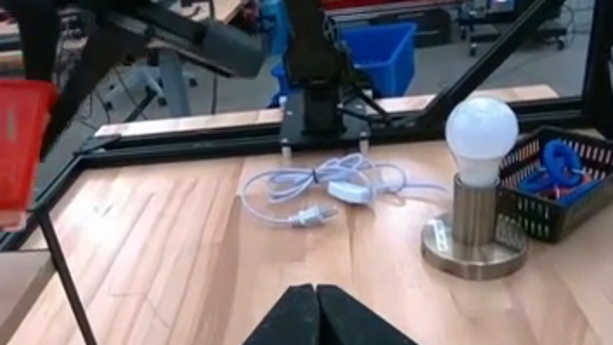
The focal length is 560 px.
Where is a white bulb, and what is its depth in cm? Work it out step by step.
Pixel: (482, 123)
Endpoints: (483, 97), (483, 186)
Span in the image = 186 - 97 = 89 px
Physical span ~ 7.7 cm
Distance from the camera = focal length * physical span / span in the image = 560 * 7.7 / 89 = 48.4 cm
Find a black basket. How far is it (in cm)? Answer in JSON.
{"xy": [548, 219], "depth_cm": 52.8}
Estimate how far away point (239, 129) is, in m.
0.858
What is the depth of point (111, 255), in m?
0.629
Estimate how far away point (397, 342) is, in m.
0.078
